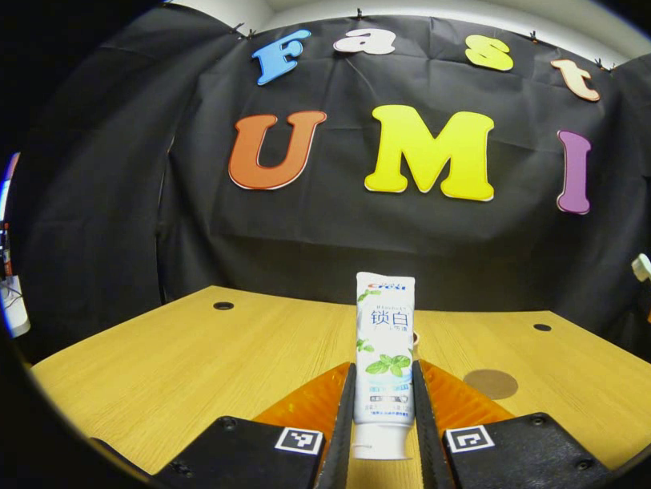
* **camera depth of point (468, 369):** 32.1 centimeters
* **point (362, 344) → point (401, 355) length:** 2.2 centimeters
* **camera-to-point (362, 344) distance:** 12.6 centimeters
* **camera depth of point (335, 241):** 67.1 centimeters
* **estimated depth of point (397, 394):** 10.1 centimeters
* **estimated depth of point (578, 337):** 33.4 centimeters
